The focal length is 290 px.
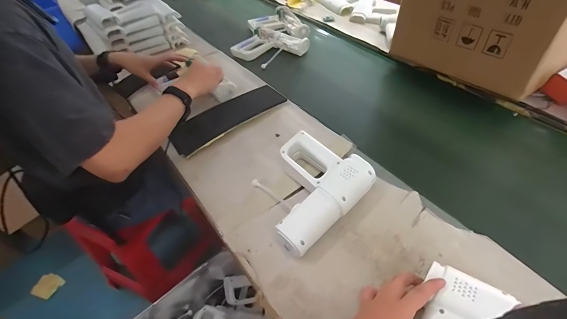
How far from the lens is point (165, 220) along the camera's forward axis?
133.1cm

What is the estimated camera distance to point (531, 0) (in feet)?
1.907

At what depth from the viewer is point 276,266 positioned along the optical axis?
49.3cm

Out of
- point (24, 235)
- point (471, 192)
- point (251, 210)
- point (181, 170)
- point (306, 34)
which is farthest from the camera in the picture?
point (24, 235)

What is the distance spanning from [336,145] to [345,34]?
590mm

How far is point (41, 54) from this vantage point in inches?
19.22

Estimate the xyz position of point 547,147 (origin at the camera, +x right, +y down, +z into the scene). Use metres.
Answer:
(0.636, -0.028, 0.698)

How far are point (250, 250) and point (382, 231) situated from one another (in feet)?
0.769

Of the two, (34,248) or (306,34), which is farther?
(34,248)

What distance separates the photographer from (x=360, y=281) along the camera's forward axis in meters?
0.464

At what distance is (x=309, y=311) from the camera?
17.27 inches

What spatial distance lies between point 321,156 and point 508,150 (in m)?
0.527

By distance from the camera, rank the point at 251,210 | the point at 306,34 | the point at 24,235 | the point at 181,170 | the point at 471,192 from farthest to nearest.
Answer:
1. the point at 24,235
2. the point at 306,34
3. the point at 471,192
4. the point at 181,170
5. the point at 251,210

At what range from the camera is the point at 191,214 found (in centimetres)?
131.2

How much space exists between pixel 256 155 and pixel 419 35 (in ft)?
1.776

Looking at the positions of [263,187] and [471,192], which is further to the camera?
[471,192]

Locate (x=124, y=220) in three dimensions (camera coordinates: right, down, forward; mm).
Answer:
(-435, 167, 806)

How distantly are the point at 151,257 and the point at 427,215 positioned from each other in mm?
935

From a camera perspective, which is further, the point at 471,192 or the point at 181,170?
the point at 471,192

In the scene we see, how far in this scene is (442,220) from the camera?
1.677ft

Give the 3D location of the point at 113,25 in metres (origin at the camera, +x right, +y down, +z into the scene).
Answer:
(-0.599, -0.471, 1.035)

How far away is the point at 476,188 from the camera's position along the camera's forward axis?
0.759 meters

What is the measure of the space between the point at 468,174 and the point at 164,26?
1.095m
